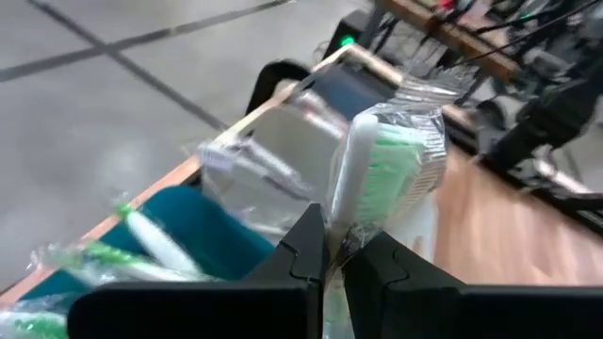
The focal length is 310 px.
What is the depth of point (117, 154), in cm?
130.1
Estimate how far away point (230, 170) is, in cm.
23.9
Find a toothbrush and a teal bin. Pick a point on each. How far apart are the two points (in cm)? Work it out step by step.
Toothbrush: at (155, 240), depth ≈ 19.4 cm
Teal bin: at (224, 246), depth ≈ 23.0 cm
Gap across the image ≈ 3.7 cm
Depth gap = 23.0 − 19.4 = 3.6 cm
Straight-line distance = √(gap across the image² + depth gap²) = √(3.7² + 3.6²) = 5.2 cm
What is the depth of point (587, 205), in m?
0.556
